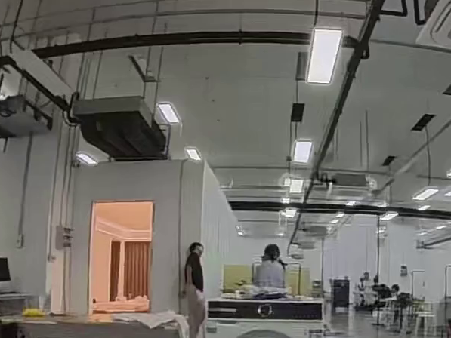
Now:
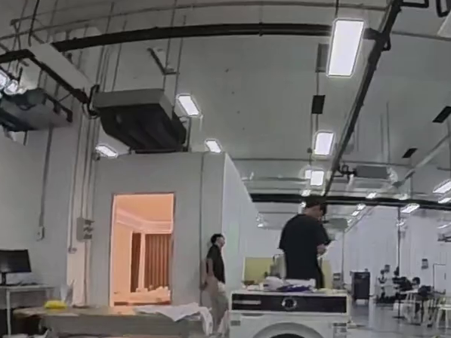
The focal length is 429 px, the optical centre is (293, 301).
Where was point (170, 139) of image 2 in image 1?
[149, 146]
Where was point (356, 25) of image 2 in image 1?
[335, 33]
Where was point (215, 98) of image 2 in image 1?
[195, 106]
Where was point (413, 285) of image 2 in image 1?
[392, 292]
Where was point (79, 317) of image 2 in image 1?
[57, 325]
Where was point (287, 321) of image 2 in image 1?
[263, 329]
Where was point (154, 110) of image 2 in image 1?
[134, 118]
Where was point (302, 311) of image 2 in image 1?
[278, 319]
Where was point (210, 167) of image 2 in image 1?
[189, 174]
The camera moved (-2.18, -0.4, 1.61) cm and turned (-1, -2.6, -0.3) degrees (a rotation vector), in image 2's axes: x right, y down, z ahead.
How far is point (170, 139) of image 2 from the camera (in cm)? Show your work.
In image 1: (149, 146)
Lens distortion: too large to triangulate
Depth by eye ≈ 647.2 cm
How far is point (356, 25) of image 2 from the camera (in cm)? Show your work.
In image 1: (335, 33)
Lens distortion: too large to triangulate
Depth by eye ≈ 365.0 cm
